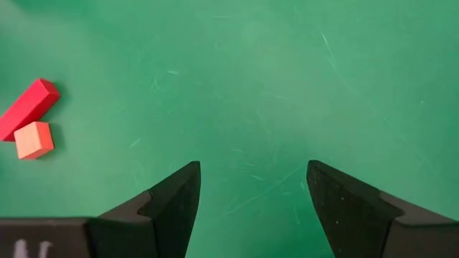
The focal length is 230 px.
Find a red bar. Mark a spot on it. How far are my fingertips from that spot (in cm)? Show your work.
Where the fingertips would meet: at (253, 170), depth ≈ 10.9 cm
Red bar: at (37, 99), depth ≈ 24.2 cm
Forward = object depth - fingertip depth = 24.2 - 10.9 = 13.3 cm
Right of the fingertips ≈ -21.4 cm
Down from the fingertips ≈ -5.1 cm
Total distance = √(forward² + right² + down²) = √(13.3² + (-21.4)² + (-5.1)²) = 25.7 cm
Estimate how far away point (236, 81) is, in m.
0.205
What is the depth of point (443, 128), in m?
0.162
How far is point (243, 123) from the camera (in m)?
0.199
